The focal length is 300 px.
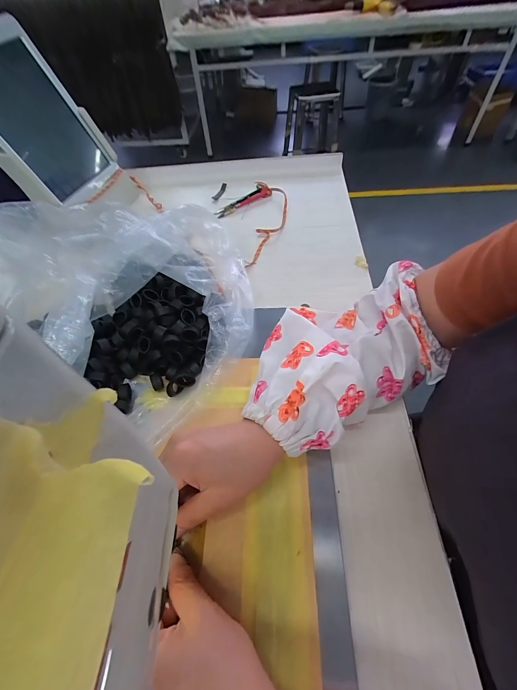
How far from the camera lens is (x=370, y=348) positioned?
10.07 inches

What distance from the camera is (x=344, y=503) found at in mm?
251

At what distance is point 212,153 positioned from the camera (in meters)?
2.231

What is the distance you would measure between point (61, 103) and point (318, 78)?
2333mm

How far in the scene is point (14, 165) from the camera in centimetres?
40.5

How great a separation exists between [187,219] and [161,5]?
7.138 feet

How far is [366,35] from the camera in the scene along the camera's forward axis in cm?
178.8

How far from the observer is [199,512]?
0.220m

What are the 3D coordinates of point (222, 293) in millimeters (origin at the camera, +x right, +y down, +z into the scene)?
(-42, -60, 350)

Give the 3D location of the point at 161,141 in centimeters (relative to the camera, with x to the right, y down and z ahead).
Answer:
(-74.1, -156.1, 229.3)

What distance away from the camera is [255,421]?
236 millimetres

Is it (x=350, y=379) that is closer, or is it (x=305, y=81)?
(x=350, y=379)

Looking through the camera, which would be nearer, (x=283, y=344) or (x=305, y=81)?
(x=283, y=344)

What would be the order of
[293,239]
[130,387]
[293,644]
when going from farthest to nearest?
[293,239] > [130,387] > [293,644]

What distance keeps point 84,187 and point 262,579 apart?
570mm

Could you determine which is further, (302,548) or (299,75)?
(299,75)

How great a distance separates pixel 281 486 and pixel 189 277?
24.2cm

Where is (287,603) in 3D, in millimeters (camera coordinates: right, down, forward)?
(20, 185, 213)

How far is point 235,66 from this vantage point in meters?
1.964

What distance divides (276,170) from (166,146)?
224.7cm

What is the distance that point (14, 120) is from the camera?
1.304ft

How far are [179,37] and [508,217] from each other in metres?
2.622

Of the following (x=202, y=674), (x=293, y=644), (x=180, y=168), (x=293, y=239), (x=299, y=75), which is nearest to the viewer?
(x=202, y=674)
